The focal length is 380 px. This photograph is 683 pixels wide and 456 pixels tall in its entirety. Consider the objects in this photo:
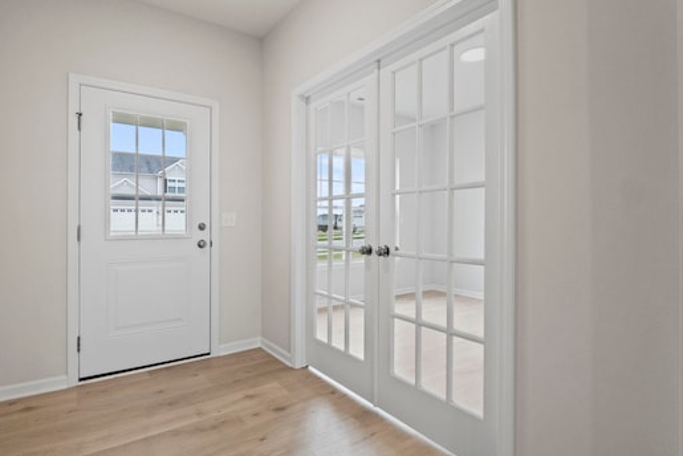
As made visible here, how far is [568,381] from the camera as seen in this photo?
1354 millimetres

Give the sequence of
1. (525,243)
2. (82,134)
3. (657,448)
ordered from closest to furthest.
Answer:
(657,448)
(525,243)
(82,134)

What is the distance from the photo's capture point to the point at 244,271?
3.30 meters

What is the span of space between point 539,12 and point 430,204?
90 centimetres

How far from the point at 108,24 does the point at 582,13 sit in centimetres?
293

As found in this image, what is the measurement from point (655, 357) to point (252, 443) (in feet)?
5.62

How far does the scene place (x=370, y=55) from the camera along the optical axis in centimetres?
221

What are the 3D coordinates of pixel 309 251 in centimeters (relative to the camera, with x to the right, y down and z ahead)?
(-25, 18, 290)

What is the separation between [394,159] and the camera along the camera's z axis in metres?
2.18

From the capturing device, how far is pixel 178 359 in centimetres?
296

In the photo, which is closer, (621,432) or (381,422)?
(621,432)

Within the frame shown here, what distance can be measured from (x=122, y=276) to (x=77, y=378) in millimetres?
742

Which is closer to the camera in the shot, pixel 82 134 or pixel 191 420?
pixel 191 420

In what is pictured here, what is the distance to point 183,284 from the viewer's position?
298 centimetres

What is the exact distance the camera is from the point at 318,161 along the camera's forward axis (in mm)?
2818

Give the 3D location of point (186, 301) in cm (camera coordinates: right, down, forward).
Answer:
(-126, 59, 299)

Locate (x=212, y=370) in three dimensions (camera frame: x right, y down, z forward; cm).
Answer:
(-98, 108, 282)

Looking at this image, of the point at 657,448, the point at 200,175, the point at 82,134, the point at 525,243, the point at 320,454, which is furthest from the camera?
the point at 200,175

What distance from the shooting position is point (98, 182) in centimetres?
262

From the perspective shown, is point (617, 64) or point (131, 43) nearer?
point (617, 64)

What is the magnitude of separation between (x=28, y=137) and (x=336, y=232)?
2124mm

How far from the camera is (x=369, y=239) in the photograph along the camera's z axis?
2.34m

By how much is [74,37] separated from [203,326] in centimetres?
232
